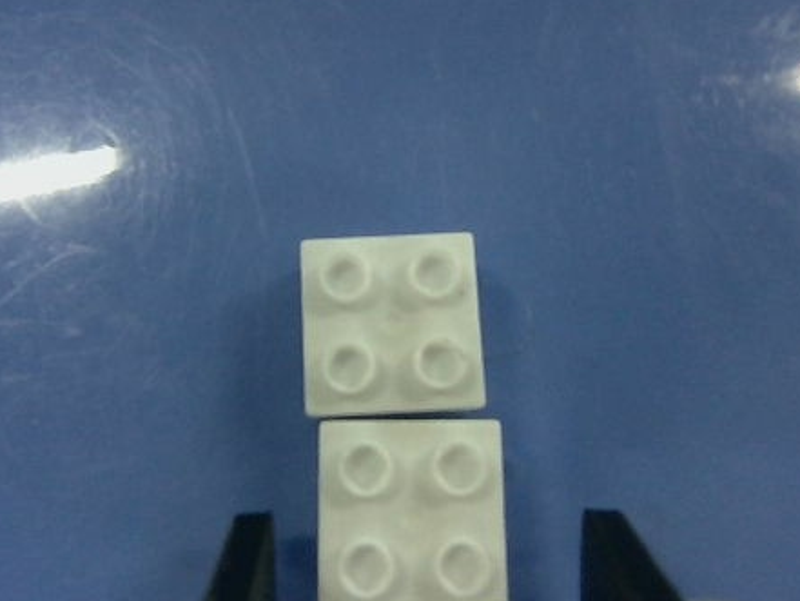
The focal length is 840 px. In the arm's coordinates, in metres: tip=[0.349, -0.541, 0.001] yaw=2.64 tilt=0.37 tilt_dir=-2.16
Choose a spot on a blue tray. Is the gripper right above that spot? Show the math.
Blue tray: pixel (621, 51)
Spot straight below the gripper: (428, 562)
Gap right in the image ~ 0.045 m
Gap up in the image ~ 0.105 m
Image right, in the arm's axes = (cos(yaw), sin(yaw)) = (cos(2.64), sin(2.64)) = (-0.877, 0.481)
Image up, in the arm's axes = (-sin(yaw), cos(yaw)) = (-0.481, -0.877)
Move = gap right * image right + gap up * image up = 0.045 * (-0.877, 0.481) + 0.105 * (-0.481, -0.877) = (-0.090, -0.070) m
New position = tip + move = (0.349, -0.541) + (-0.090, -0.070) = (0.259, -0.611) m
Length of the move = sqrt((-0.090)**2 + (-0.070)**2) = 0.114 m
Lined up (within 0.02 m)? 0.114 >= 0.02, so no
